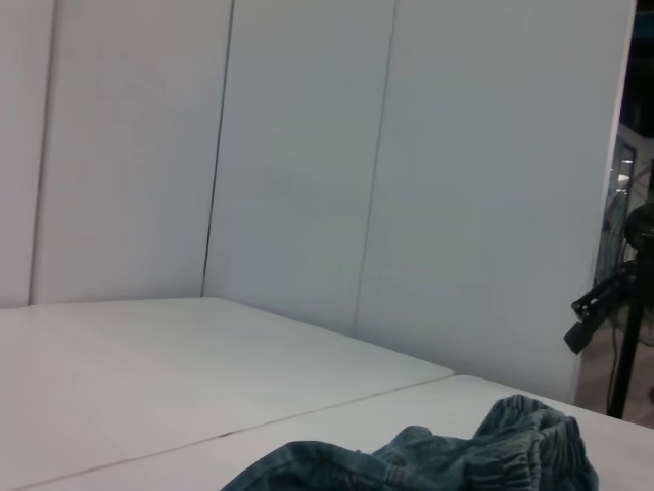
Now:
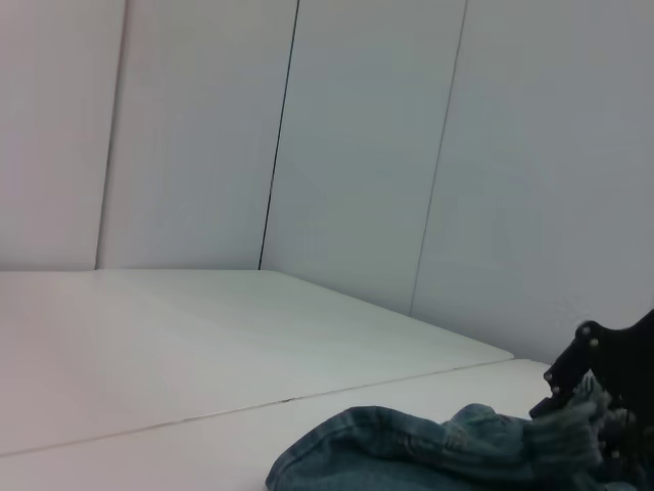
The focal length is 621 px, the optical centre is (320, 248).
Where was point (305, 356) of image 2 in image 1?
[245, 386]
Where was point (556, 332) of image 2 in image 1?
[492, 347]
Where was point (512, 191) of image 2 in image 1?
[445, 212]
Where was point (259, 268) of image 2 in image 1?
[201, 295]
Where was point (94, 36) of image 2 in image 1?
[20, 67]
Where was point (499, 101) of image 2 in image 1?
[429, 125]
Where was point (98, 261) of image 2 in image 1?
[31, 295]
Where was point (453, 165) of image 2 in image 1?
[388, 187]
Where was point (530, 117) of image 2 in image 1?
[459, 140]
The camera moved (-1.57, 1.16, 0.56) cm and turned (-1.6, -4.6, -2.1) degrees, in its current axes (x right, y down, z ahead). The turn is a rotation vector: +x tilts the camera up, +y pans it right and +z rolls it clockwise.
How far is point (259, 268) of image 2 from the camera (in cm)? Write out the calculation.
Same point in image 1: (201, 295)
Lens distortion: small
Without the rotation = (201, 295) rotated by (1.6, 4.6, 2.1) degrees = (251, 274)
Disparity in x = 251 - 259 = -8 px, too small to triangulate
Depth by eye ≈ 137.7 cm
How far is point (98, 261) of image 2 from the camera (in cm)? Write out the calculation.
Same point in image 1: (31, 295)
Lens distortion: small
Without the rotation = (31, 295) rotated by (1.6, 4.6, 2.1) degrees = (89, 267)
Disparity in x = 89 - 98 = -9 px, too small to triangulate
Depth by eye ≈ 107.4 cm
